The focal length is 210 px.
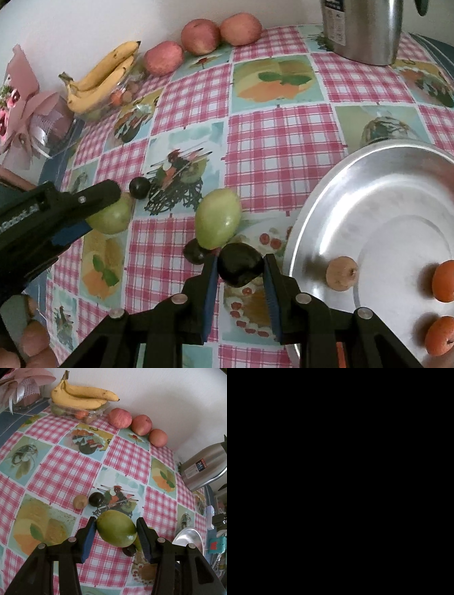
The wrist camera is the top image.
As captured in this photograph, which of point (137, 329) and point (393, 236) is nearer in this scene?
point (137, 329)

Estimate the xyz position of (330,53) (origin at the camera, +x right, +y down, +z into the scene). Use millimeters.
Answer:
(156, -213, 248)

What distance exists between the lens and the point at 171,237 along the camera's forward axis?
21.1 centimetres

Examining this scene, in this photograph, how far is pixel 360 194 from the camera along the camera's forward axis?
0.154 m

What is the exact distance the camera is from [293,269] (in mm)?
129

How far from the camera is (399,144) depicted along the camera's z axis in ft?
0.429

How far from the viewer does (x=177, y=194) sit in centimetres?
23.1

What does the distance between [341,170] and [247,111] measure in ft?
0.467

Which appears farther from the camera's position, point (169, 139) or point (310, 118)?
point (169, 139)

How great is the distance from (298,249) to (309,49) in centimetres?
30.9

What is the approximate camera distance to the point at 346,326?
0.056 m

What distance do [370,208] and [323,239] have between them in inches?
2.11

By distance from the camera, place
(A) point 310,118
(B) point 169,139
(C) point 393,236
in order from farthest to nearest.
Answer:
(B) point 169,139 → (A) point 310,118 → (C) point 393,236

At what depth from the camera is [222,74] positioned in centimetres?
29.3

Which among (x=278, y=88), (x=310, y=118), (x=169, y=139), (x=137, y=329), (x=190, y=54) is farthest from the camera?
(x=190, y=54)

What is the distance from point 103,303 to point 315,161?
0.312 m

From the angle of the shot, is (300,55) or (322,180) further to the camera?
(300,55)

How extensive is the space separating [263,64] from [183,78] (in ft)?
0.476

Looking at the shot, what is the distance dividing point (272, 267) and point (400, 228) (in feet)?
0.440

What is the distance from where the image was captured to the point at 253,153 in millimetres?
215

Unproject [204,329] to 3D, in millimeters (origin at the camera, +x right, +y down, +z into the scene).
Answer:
(-9, 53, 62)

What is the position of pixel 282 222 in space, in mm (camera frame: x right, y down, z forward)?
(49, 34, 176)

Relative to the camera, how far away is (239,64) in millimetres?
293
